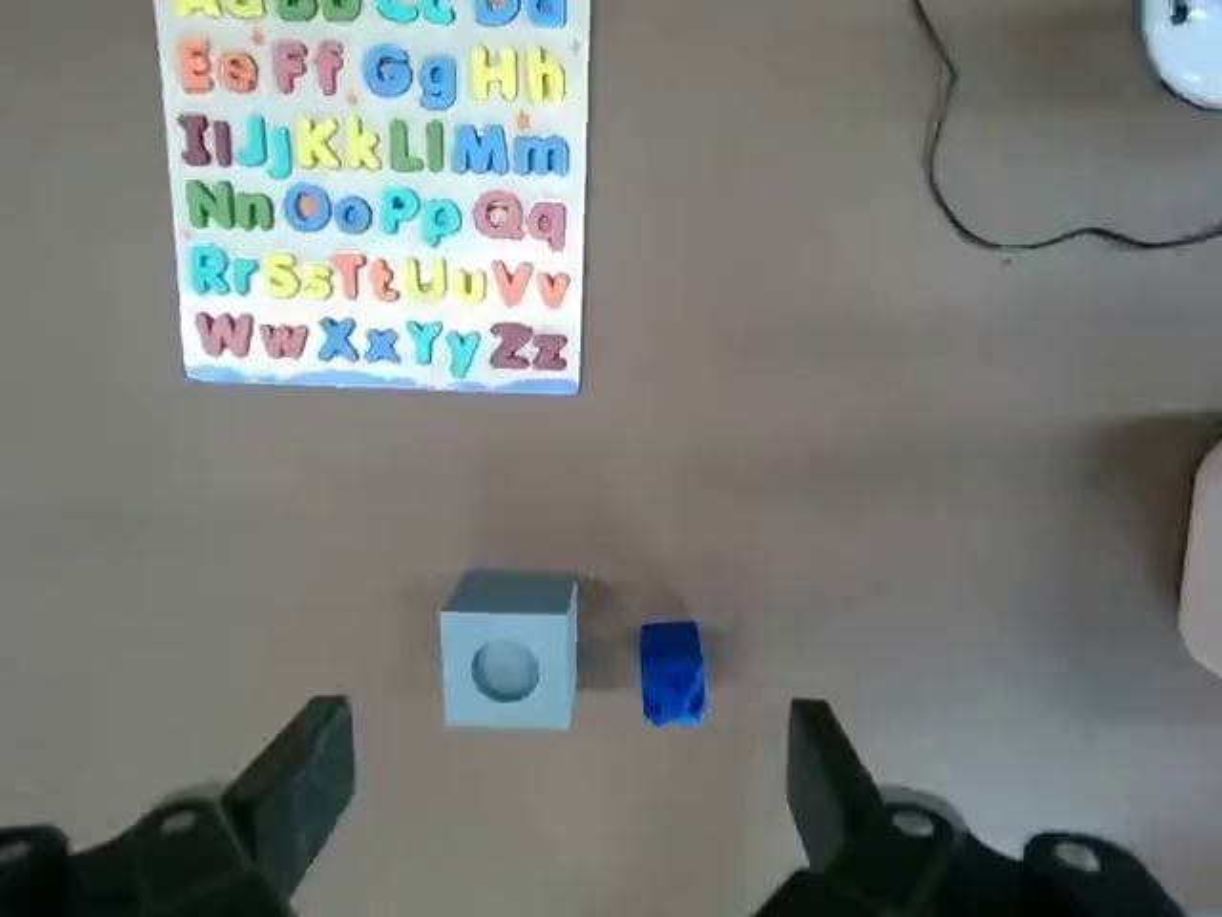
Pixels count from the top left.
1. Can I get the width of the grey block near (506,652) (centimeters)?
approximately 9.5 centimeters
